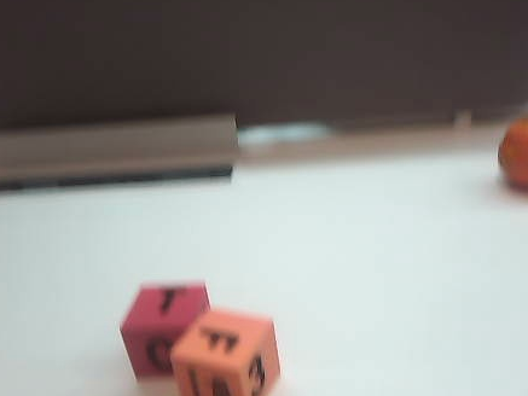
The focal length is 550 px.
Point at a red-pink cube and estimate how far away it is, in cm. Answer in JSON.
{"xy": [162, 328], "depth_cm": 37.6}
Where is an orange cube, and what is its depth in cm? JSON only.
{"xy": [228, 364], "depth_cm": 33.5}
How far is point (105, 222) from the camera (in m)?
0.632
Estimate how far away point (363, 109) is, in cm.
77.1
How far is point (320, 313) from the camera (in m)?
0.448
